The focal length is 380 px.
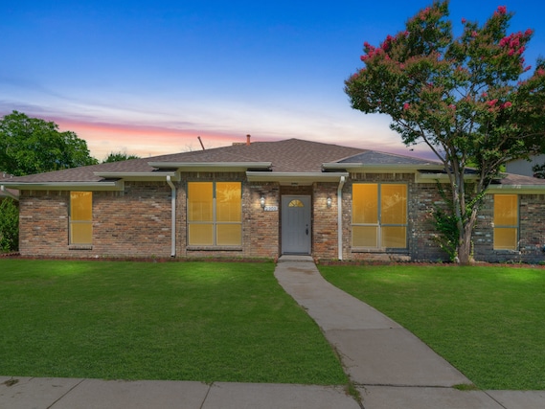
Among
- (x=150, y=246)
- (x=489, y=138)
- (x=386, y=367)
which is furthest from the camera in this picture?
(x=150, y=246)

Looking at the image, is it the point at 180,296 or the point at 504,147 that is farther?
the point at 504,147

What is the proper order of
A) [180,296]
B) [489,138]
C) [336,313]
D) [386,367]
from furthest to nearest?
[489,138] → [180,296] → [336,313] → [386,367]

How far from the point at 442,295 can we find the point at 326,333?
12.5 ft

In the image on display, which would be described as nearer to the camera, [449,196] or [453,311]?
[453,311]

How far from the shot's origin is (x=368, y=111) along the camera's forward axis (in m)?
12.9

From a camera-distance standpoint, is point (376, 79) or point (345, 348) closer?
point (345, 348)

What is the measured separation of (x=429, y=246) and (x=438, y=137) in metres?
3.79

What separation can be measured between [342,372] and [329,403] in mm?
711

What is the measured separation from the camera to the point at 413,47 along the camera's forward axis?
12.3m

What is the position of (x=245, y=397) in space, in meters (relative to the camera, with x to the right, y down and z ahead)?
(-0.25, 1.81, 3.57)

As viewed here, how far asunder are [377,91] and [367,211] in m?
4.09

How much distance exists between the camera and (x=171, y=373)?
4.10 metres

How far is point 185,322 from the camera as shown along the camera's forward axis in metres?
6.03

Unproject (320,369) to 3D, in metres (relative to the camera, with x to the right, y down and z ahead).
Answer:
(0.53, 1.82, 4.20)

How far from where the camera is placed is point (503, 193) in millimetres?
13314

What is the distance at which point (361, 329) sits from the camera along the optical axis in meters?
5.71

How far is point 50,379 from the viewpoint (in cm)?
396

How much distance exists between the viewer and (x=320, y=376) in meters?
4.01

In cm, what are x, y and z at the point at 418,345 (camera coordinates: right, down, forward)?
(193, 187, 502)

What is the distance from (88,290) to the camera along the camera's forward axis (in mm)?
8435

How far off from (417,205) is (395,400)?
34.7 feet

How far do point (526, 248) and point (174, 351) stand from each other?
43.8 ft
